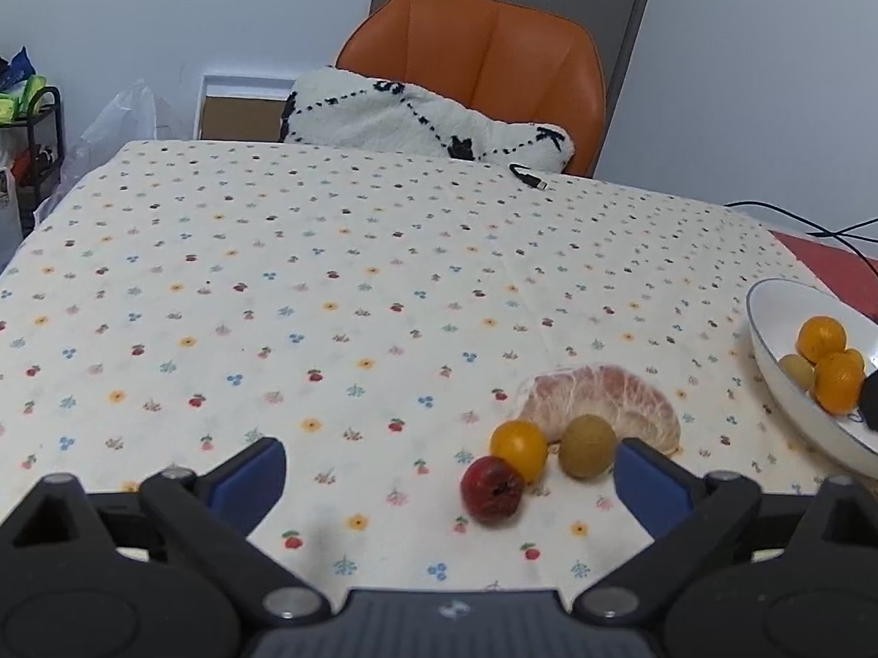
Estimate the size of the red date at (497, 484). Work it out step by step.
Actual span ≈ 2.4 cm
Opposite edges: (468, 514), (513, 469)
Span in pixels = √((513 - 468)² + (514 - 469)²) = 64 px
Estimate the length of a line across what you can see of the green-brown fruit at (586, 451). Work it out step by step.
Actual span ≈ 2.9 cm
Opposite edges: (580, 480), (595, 415)
Span in pixels = √((595 - 580)² + (480 - 415)²) = 67 px
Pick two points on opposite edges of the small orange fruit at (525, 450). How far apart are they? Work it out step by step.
Actual span ≈ 2.6 cm
Opposite edges: (498, 426), (544, 466)
Span in pixels = √((544 - 498)² + (466 - 426)²) = 61 px
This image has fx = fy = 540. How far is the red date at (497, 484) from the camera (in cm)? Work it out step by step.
Distance from the camera = focal length × actual span / span in pixels = 540 × 2.4 / 64 = 20.2 cm
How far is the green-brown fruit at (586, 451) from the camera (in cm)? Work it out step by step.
Distance from the camera = focal length × actual span / span in pixels = 540 × 2.9 / 67 = 23.4 cm
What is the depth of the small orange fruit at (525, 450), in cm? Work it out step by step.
Distance from the camera = focal length × actual span / span in pixels = 540 × 2.6 / 61 = 23.0 cm
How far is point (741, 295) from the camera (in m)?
0.429
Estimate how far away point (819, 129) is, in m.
0.967
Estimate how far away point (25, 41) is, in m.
1.190
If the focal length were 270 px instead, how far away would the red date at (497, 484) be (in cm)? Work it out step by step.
Distance from the camera = focal length × actual span / span in pixels = 270 × 2.4 / 64 = 10.1 cm
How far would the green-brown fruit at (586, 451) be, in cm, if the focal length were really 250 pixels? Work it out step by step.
Distance from the camera = focal length × actual span / span in pixels = 250 × 2.9 / 67 = 10.8 cm
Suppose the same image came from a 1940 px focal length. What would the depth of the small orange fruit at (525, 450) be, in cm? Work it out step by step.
Distance from the camera = focal length × actual span / span in pixels = 1940 × 2.6 / 61 = 82.7 cm
